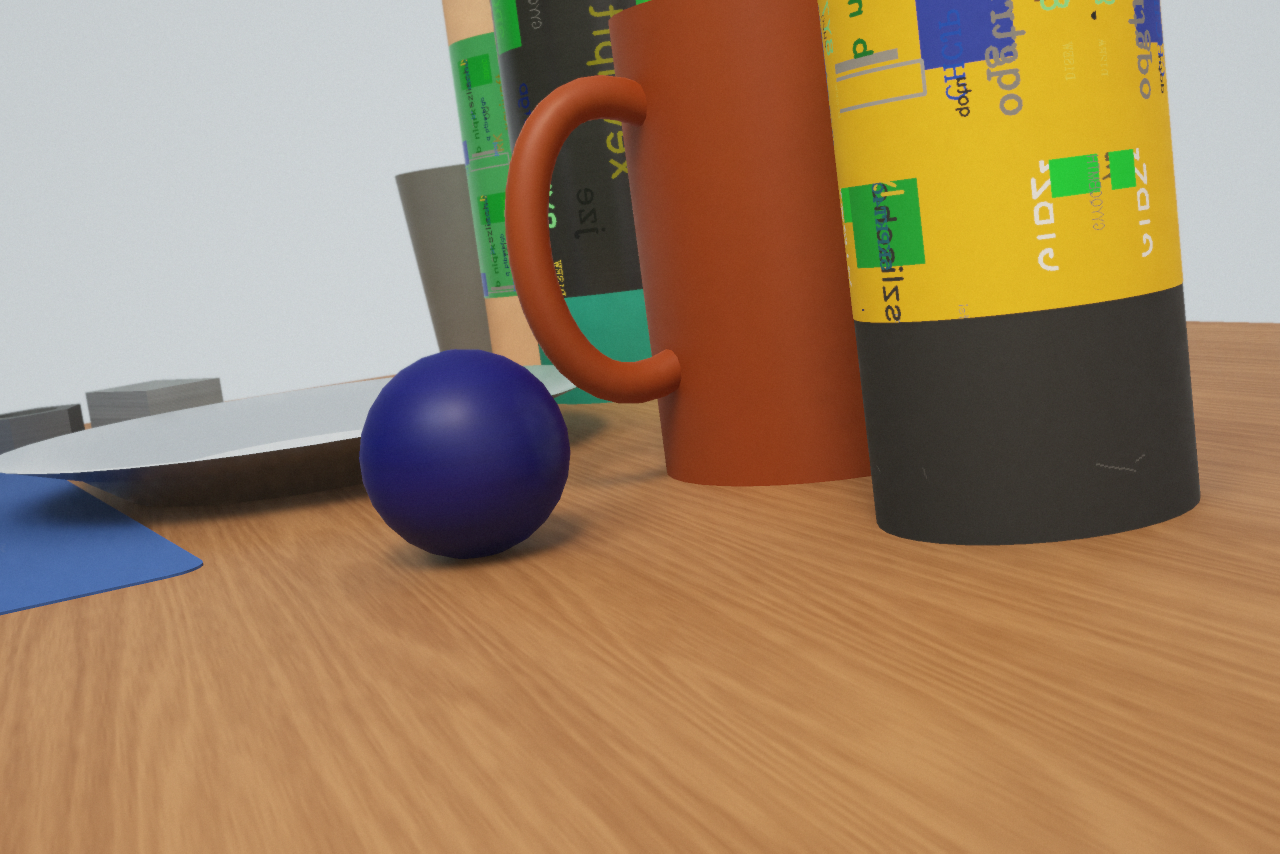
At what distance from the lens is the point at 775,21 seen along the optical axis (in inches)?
12.92

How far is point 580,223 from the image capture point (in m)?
0.547

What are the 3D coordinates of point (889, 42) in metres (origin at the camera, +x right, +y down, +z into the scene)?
(0.043, -0.066, 0.256)

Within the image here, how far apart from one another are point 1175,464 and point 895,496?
4.9 centimetres

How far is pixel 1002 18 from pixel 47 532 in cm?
29.6

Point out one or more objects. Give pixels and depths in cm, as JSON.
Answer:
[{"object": "ball", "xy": [464, 453], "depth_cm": 28.7}, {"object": "plate", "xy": [225, 438], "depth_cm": 52.6}]

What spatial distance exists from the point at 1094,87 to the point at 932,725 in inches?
4.85

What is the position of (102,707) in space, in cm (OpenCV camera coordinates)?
(-8.4, 4.4, 23.4)

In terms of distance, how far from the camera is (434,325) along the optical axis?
0.768 m

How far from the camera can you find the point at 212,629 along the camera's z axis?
0.276 meters

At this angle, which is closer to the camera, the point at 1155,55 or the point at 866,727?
the point at 866,727

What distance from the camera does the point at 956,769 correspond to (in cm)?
16.4

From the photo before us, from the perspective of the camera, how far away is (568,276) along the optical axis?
553 mm

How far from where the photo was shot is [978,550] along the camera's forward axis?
0.852 ft

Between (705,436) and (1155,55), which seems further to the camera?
(705,436)

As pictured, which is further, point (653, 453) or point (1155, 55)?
point (653, 453)

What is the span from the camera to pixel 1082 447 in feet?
0.840

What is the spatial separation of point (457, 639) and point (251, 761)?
0.053 metres
